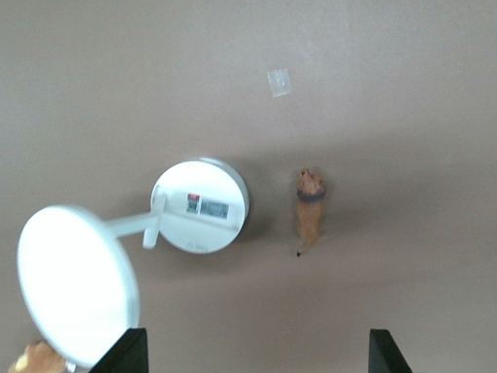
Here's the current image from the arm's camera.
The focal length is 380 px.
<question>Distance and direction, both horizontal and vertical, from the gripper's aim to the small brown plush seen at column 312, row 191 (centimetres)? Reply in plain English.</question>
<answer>To face the small brown plush seen at column 312, row 191 head-on, the hand should translate 4.1cm right and 4.4cm up.</answer>
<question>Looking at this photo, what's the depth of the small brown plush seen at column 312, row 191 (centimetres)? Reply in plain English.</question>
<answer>Measured from the camera, the small brown plush seen at column 312, row 191 is 41.0cm away.</answer>
